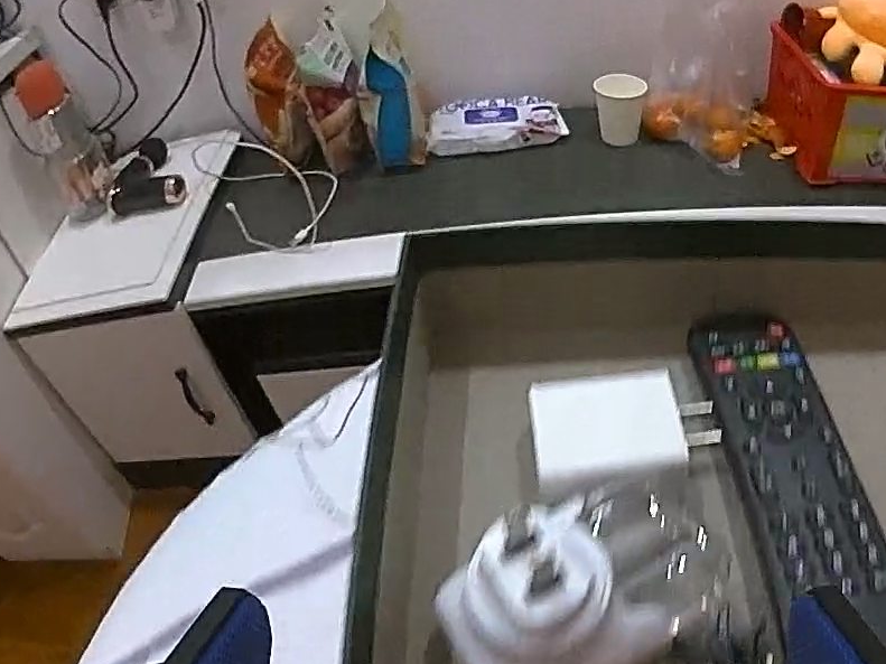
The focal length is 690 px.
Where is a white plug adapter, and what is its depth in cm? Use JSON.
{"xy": [540, 639], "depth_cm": 16.4}
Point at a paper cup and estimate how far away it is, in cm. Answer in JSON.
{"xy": [621, 108], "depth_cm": 88.5}
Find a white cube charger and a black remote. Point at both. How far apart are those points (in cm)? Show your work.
White cube charger: pixel (606, 428), depth ≈ 22.5 cm
Black remote: pixel (785, 471), depth ≈ 21.9 cm
Gap in the image plane ≈ 6.3 cm
Depth gap = 22.5 - 21.9 = 0.6 cm
Straight-line distance = sqrt(gap in the image plane^2 + depth gap^2) = sqrt(6.3^2 + 0.6^2) = 6.3 cm
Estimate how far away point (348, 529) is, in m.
0.24
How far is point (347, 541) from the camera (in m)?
0.24
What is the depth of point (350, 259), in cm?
81.0
